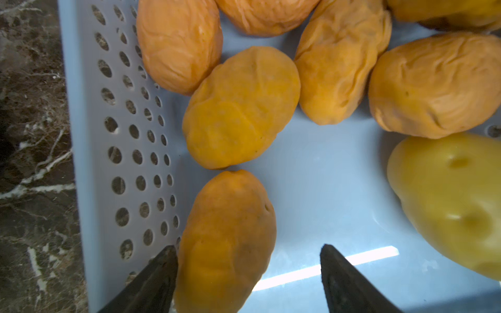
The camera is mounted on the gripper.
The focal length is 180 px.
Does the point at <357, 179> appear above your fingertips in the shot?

Yes.

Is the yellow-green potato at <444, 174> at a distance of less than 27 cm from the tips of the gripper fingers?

Yes.

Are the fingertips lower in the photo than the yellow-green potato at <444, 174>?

Yes.

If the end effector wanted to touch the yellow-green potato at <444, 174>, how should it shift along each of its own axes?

Right by 11.7 cm; up by 3.2 cm; forward by 2.6 cm.

